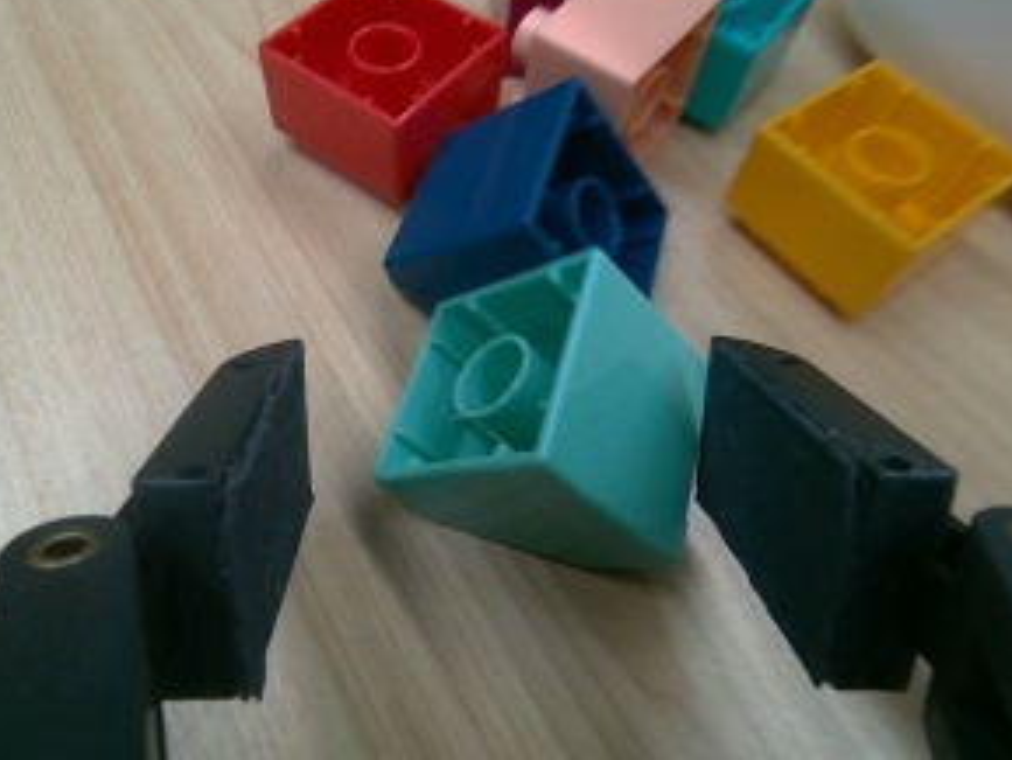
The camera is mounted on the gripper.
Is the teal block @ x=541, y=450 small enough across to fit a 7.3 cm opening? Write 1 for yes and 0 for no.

1

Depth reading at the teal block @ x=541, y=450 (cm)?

7.4 cm

